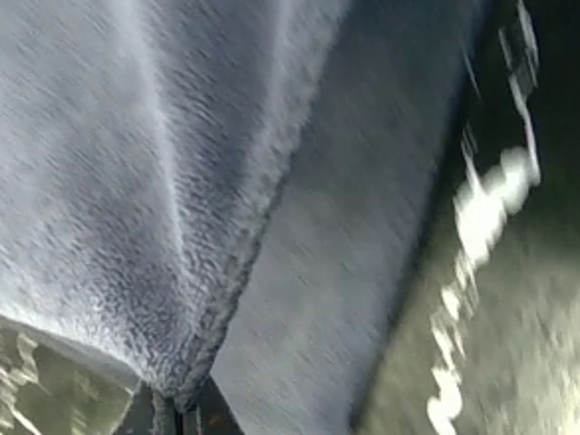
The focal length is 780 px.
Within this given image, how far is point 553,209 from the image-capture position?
0.640ft

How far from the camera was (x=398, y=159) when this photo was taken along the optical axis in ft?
0.689

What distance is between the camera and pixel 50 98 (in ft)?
0.724

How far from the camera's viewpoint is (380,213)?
216mm

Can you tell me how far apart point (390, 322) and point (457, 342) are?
0.063 ft

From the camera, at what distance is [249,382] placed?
0.247m

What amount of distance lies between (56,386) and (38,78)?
132 millimetres

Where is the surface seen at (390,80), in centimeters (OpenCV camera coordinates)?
(2.5, -3.4, 20.6)

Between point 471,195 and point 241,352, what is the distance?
88 mm

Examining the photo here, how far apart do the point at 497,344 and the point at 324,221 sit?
0.057m

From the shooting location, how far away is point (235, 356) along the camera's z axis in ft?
0.808

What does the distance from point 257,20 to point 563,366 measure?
114 millimetres

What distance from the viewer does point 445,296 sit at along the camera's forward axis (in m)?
0.213

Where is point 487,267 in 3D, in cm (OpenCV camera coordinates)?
(5.0, 1.3, 20.5)

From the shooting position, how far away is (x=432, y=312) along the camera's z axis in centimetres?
21.6

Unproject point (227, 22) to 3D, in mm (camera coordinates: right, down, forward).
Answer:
(-14, -41, 169)

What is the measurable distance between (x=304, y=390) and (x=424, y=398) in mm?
37

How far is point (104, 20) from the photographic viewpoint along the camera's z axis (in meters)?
0.212
